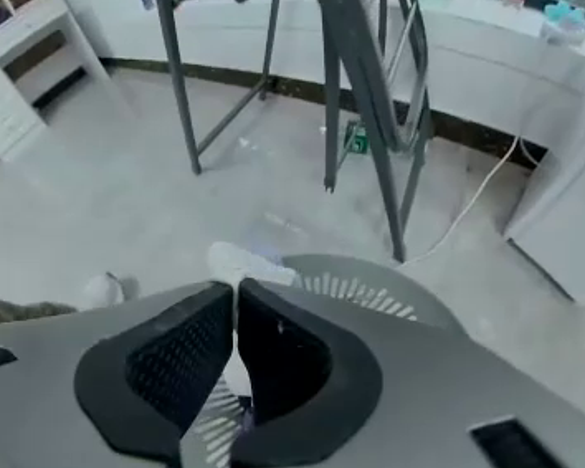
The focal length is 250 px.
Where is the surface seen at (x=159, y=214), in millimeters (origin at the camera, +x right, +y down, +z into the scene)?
(-414, -47, 720)

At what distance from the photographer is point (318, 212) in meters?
0.688

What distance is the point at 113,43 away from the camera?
115.6cm

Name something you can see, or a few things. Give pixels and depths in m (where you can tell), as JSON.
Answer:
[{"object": "laundry basket", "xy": [390, 293], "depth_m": 0.324}, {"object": "white cloth", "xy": [252, 265]}]

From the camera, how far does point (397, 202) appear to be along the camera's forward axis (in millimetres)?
450

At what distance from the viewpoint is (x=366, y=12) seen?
18.8 centimetres

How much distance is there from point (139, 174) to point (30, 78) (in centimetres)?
188.2

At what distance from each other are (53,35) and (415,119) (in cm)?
267.7

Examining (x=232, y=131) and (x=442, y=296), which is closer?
(x=442, y=296)

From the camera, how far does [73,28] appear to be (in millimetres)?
874

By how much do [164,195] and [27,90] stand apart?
6.745 feet

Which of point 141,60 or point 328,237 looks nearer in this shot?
point 328,237

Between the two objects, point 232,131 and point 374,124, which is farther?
point 232,131

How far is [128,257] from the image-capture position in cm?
65.8

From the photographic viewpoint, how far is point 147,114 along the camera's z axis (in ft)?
3.224

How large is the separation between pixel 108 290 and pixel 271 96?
92.5 centimetres

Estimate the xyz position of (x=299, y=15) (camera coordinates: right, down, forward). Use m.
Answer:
(0.056, -0.660, 0.591)

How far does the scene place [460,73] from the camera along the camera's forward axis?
1.781 feet
